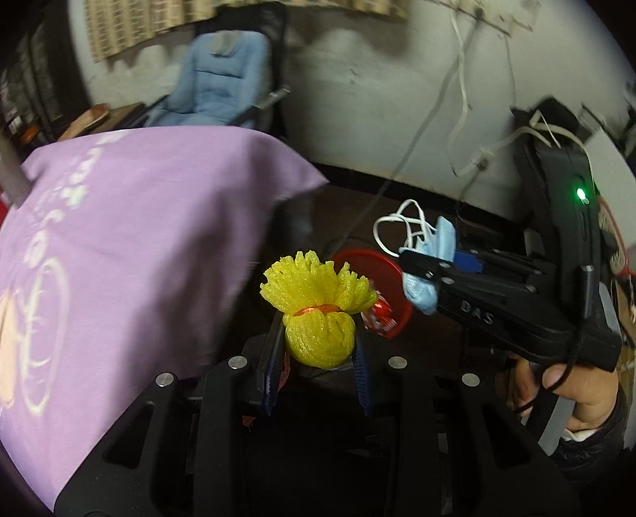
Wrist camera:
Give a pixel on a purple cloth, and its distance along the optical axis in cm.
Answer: <131, 239>, 14.6 centimeters
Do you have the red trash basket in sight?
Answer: yep
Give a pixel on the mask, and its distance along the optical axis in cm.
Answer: <420, 293>, 17.2 centimeters
